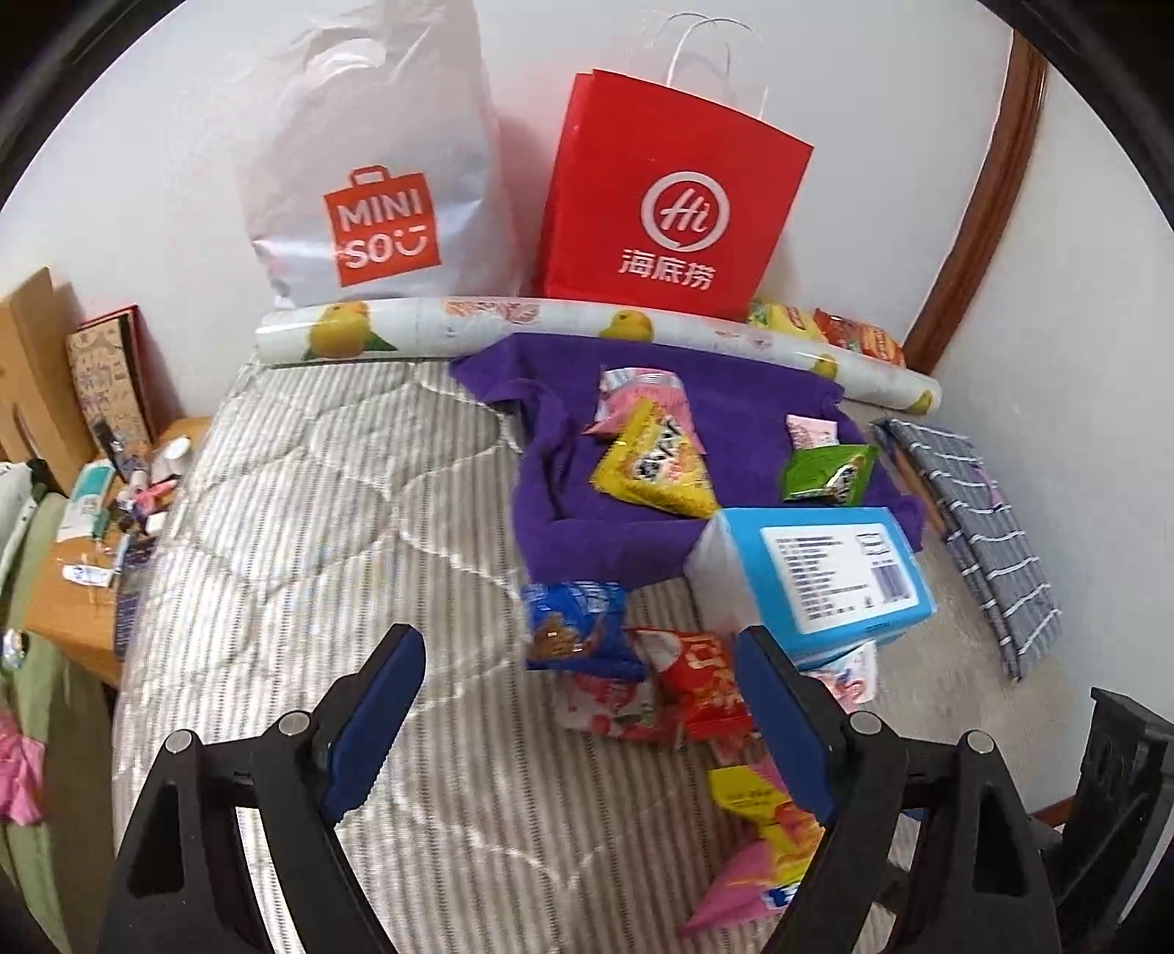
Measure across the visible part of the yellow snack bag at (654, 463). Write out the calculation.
Real size ≈ 7.5 cm
Edges: (615, 440), (717, 502)
Size in pixels = √((717 − 615)² + (502 − 440)²) = 119 px
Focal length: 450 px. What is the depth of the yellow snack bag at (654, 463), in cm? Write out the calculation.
Depth = focal length × real size ÷ size in pixels = 450 × 7.5 ÷ 119 = 28.4 cm
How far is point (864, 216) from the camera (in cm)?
46.0
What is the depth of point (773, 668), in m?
0.089
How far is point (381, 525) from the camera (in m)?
0.256
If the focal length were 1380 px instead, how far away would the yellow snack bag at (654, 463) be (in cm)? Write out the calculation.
Depth = focal length × real size ÷ size in pixels = 1380 × 7.5 ÷ 119 = 87.0 cm
